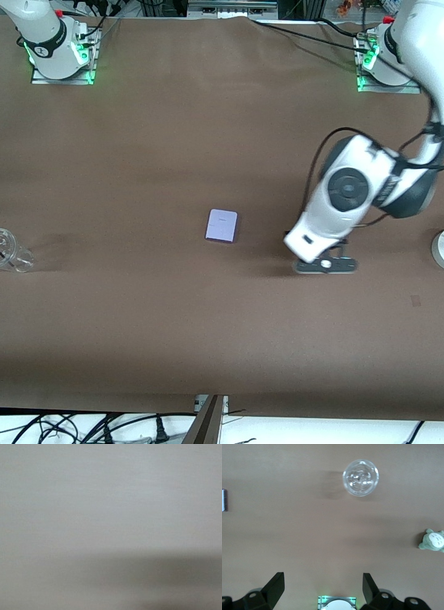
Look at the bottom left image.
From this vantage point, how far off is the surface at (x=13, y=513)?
29.3 centimeters
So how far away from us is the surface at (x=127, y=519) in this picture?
27.7 centimeters
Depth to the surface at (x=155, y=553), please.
27.4 centimeters
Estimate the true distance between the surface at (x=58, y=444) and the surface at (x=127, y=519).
8.7 centimeters
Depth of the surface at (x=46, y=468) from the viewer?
28.7 centimeters
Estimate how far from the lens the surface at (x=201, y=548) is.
26.8 centimeters
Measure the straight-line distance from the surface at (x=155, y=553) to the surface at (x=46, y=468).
12.0 centimeters
